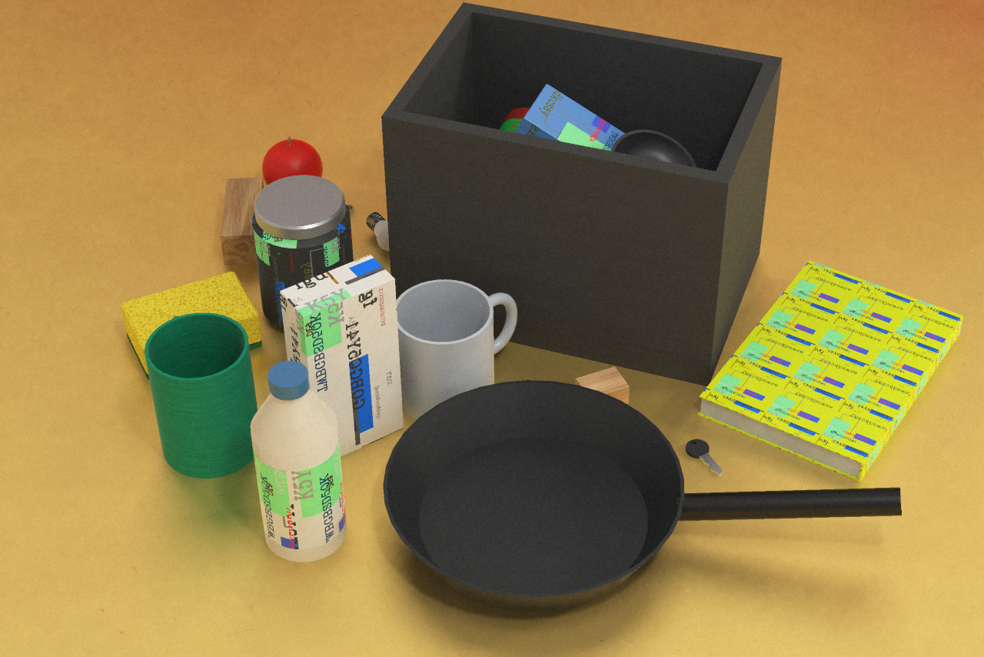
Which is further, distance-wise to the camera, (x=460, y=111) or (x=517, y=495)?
(x=460, y=111)

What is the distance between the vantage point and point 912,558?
1.38m

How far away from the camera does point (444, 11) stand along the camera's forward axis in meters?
2.03

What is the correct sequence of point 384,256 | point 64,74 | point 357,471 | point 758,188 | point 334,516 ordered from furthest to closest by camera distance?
point 64,74 → point 384,256 → point 758,188 → point 357,471 → point 334,516

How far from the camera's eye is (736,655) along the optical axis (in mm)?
1309

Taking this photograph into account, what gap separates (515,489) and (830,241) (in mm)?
457

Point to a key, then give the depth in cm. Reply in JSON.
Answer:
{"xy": [703, 454], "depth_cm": 146.7}

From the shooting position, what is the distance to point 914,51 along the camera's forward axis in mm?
1953

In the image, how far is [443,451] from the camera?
57.35 inches

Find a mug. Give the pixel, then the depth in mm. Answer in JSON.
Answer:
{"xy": [205, 405], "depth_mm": 1402}

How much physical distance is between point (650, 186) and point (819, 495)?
284 millimetres

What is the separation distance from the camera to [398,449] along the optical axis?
1417 millimetres

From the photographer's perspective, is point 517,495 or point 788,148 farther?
point 788,148

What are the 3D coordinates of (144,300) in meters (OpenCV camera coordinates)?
(-0.314, -0.025, 1.571)

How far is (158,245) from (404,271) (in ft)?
0.91

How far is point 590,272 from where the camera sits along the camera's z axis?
1500 millimetres

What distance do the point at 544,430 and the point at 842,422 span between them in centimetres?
25.2

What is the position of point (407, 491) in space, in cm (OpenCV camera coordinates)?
(-6.8, 13.2, 141.3)

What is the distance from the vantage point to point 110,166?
179.8 centimetres
